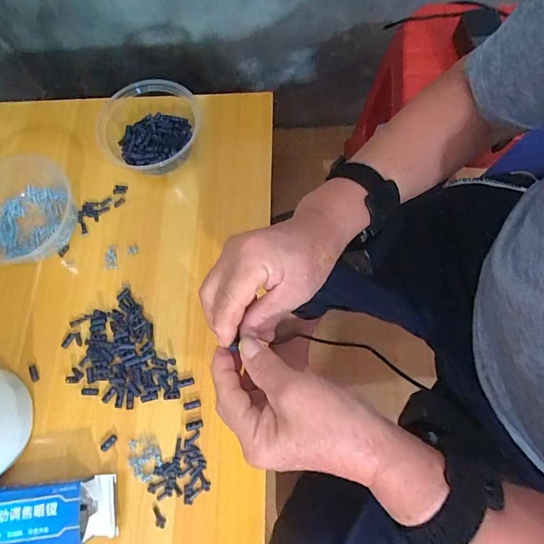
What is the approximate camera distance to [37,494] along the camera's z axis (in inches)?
15.93

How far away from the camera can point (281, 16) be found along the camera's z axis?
2.699 ft

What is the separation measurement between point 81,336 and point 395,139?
0.408 meters

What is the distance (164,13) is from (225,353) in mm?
865

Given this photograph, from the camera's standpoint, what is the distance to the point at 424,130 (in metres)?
0.353

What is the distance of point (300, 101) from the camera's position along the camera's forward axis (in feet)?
3.457

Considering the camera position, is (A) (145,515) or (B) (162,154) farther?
(B) (162,154)

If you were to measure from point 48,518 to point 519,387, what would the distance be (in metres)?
0.450

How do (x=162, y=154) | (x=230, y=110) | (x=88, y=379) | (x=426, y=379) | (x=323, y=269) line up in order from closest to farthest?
(x=323, y=269)
(x=88, y=379)
(x=162, y=154)
(x=230, y=110)
(x=426, y=379)

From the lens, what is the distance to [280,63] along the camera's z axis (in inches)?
36.50

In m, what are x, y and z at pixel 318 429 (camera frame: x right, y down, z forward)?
(0.029, 0.098, 0.258)

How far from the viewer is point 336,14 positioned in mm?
817

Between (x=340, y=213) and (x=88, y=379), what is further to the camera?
(x=88, y=379)

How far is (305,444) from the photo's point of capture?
26.0 centimetres

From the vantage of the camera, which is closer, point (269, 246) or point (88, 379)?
point (269, 246)

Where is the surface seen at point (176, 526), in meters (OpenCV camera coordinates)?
(-0.097, 0.258, 0.422)

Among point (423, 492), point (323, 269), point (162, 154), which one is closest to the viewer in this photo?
point (423, 492)

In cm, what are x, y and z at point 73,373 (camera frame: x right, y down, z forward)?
(-23.0, 11.6, 46.5)

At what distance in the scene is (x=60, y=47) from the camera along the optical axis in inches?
33.98

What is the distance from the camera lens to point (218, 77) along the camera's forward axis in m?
0.950

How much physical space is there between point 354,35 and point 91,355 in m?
0.845

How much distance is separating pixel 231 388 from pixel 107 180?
1.238 feet

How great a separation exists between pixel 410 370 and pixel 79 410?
2.461ft
